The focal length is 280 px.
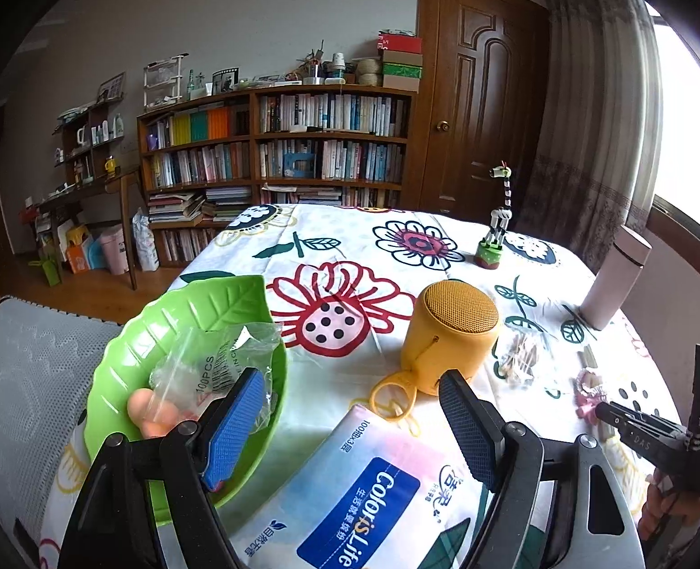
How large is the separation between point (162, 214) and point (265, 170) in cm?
74.5

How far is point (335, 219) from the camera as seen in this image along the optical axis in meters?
0.496

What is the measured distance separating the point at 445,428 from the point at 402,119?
4.644 feet

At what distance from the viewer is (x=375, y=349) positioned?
10.19 inches

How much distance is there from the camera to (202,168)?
1368 mm

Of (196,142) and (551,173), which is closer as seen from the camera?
(551,173)

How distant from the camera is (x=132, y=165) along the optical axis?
134.3 centimetres

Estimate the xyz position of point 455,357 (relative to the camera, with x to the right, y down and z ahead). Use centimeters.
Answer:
(7.4, 5.1, 18.1)

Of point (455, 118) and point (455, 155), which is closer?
point (455, 118)

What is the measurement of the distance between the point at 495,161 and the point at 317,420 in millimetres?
1778

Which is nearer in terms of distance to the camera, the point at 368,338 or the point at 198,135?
the point at 368,338

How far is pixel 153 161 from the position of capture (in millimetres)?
1301

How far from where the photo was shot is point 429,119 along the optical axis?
1.321 meters

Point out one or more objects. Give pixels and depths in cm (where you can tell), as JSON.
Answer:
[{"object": "soft tissue pack", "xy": [362, 501], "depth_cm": 10.9}, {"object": "clear plastic bag", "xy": [205, 360]}, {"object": "yellow speaker", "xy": [453, 333], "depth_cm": 17.4}, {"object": "green leaf-shaped plate", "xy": [168, 320], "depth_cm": 23.5}]

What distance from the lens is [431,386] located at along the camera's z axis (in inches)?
8.08

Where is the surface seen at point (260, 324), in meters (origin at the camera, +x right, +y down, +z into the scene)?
(-0.061, 0.027, 0.181)

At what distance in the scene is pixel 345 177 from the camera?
1.397 m

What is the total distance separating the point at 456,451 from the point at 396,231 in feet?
1.219
